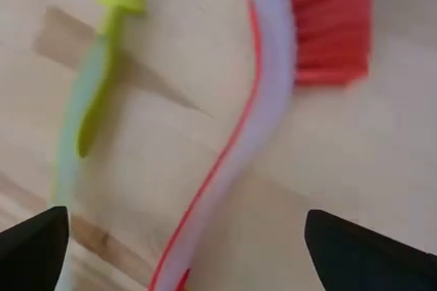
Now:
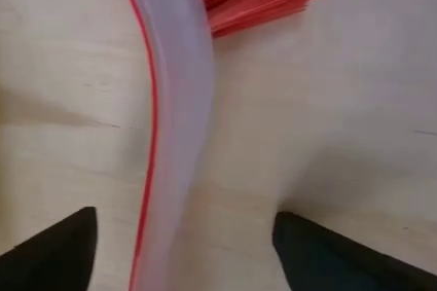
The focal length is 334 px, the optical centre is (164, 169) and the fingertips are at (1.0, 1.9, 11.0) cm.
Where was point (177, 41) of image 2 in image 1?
[270, 79]
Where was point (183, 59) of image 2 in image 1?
[270, 90]
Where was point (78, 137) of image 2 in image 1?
[185, 113]
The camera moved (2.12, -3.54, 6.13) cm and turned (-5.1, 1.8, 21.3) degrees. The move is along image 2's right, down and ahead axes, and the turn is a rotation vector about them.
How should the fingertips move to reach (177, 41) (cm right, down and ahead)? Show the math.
Match in image 1: (270, 79)
Lens distortion: small
Corrected for the turn = (270, 79) rotated by (5.1, -1.8, -21.3) degrees = (216, 16)
Parallax in x = 216 − 177 = 39 px
Pixels from centre = 216 − 164 = 52 px
Depth = (focal length × move right − pixels from centre × move ahead) / parallax = (334 × 2.12 − 52 × 6.13) / 39 = (708.08 − 318.76) / 39 = 389.32 / 39 = 10.0 cm
Right of the camera = (x − centre x) × depth / focal length = (177 − 164) × 10.0 / 334 = 0.4 cm
Down from the camera = (y − centre y) × depth / focal length = (41 − 169) × 10.0 / 334 = -3.8 cm
From the fingertips = (right, down, depth) − fingertips = (0.4, -3.8, 10.0) − (1.0, 1.9, 11.0) = (-0.6, -5.7, -1.0) cm
Is that point where the fingertips would close? no
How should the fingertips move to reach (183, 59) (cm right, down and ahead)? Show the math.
Match in image 1: (270, 90)
Lens distortion: small
Corrected for the turn = (270, 90) rotated by (5.1, -1.8, -21.3) degrees = (220, 27)
Parallax in x = 220 − 183 = 37 px
Pixels from centre = 220 − 164 = 56 px
Depth = (focal length × move right − pixels from centre × move ahead) / parallax = (334 × 2.12 − 56 × 6.13) / 37 = (708.08 − 343.28) / 37 = 364.8 / 37 = 9.9 cm
Right of the camera = (x − centre x) × depth / focal length = (183 − 164) × 9.9 / 334 = 0.6 cm
Down from the camera = (y − centre y) × depth / focal length = (59 − 169) × 9.9 / 334 = -3.3 cm
From the fingertips = (right, down, depth) − fingertips = (0.6, -3.3, 9.9) − (1.0, 1.9, 11.0) = (-0.4, -5.2, -1.1) cm
Is that point where the fingertips would close? no
